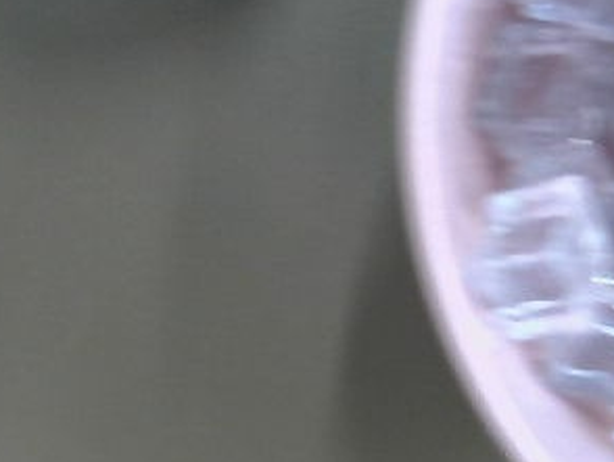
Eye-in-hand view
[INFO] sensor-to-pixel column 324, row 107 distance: 0.259 meters.
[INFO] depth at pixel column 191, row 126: 0.264 meters.
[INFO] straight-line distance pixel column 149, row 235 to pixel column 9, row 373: 0.053 meters.
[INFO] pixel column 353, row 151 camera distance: 0.256 meters.
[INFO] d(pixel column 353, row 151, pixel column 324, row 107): 0.014 meters.
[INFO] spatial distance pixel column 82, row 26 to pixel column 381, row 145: 0.087 meters.
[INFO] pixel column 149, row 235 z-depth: 0.262 meters.
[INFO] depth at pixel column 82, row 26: 0.271 meters.
